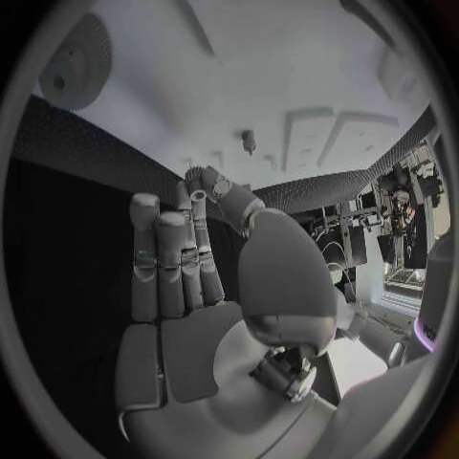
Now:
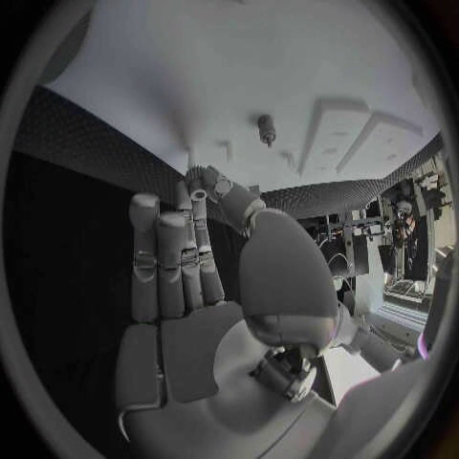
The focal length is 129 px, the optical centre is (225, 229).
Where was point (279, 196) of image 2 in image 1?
[271, 192]
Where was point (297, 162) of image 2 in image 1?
[280, 162]
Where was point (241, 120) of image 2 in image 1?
[228, 136]
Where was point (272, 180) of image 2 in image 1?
[260, 179]
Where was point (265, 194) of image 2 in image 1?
[257, 191]
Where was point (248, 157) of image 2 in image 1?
[237, 162]
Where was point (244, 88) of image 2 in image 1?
[228, 114]
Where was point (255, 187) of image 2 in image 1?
[247, 186]
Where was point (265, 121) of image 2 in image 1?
[247, 136]
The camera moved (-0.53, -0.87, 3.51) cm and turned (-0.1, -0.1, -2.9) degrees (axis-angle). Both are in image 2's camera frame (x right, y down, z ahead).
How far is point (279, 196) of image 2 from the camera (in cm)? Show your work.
Match in image 1: (271, 192)
Lens distortion: too large to triangulate
Depth: about 28.8 cm
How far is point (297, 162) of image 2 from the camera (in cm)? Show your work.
Match in image 1: (280, 162)
Lens distortion: too large to triangulate
Depth: about 14.9 cm
